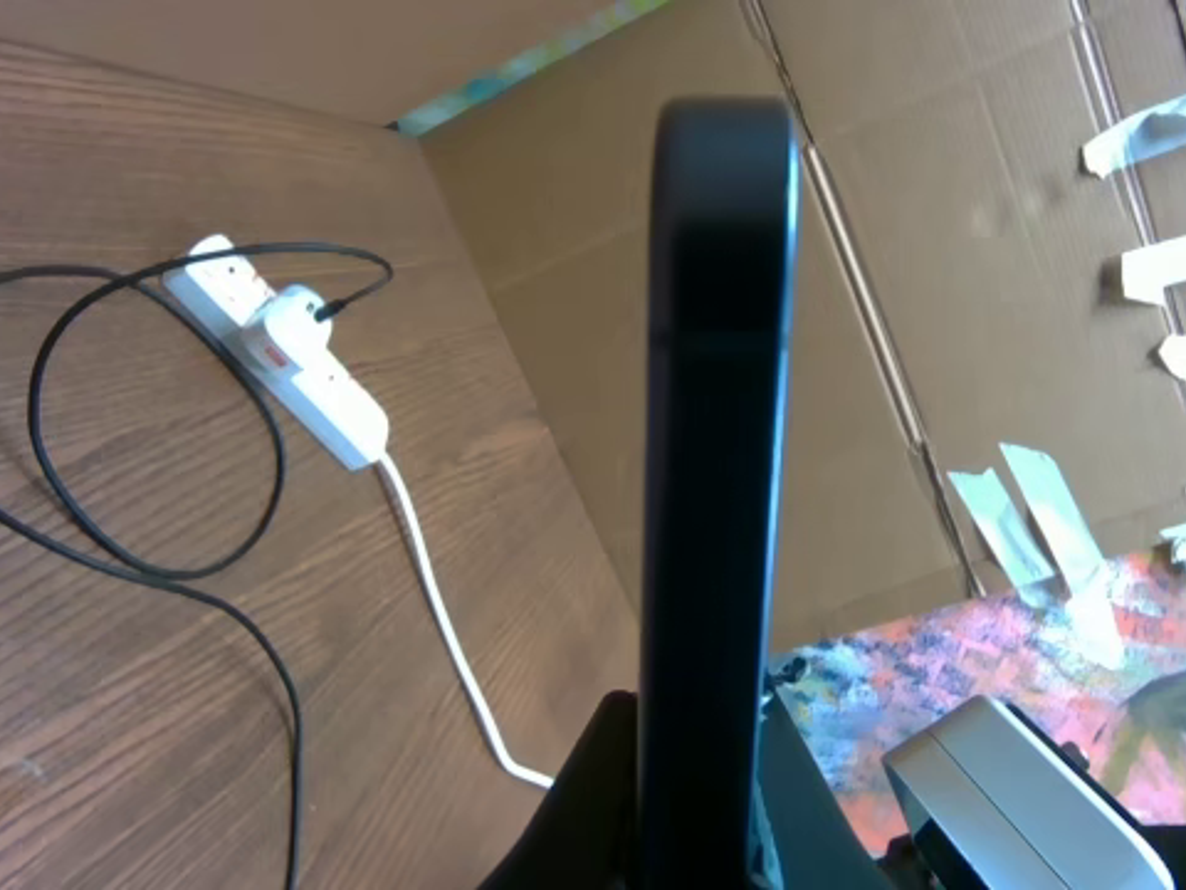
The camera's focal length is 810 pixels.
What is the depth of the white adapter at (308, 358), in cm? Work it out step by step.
True size ≈ 18.8 cm
Edge pixels: (207, 261), (387, 434)
Size in the image = √((387 - 207)² + (434 - 261)²) = 250 px
Distance from the camera = focal length × true size / size in the image = 810 × 18.8 / 250 = 60.9 cm
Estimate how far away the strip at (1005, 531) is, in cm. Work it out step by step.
True size ≈ 16.5 cm
Edge pixels: (971, 474), (1036, 583)
Size in the image = √((1036 - 971)² + (583 - 474)²) = 127 px
Distance from the camera = focal length × true size / size in the image = 810 × 16.5 / 127 = 105.2 cm
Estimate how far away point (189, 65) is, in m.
0.624
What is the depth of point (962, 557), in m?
1.019
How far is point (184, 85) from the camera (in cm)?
63.8
